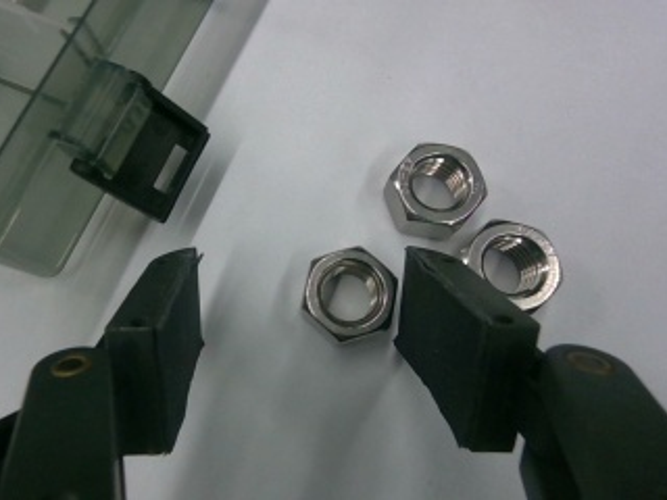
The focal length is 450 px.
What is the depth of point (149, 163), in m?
0.107
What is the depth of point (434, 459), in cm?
10.4
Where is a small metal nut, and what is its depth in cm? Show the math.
Location: (442, 161)
Opposite edges: (402, 229), (466, 153)
Span in the image = √((466 - 402)² + (229 - 153)²) = 99 px
Actual span ≈ 2.4 cm
Depth = focal length · actual span / span in the image = 450 · 2.4 / 99 = 10.9 cm
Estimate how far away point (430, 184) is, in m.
0.118
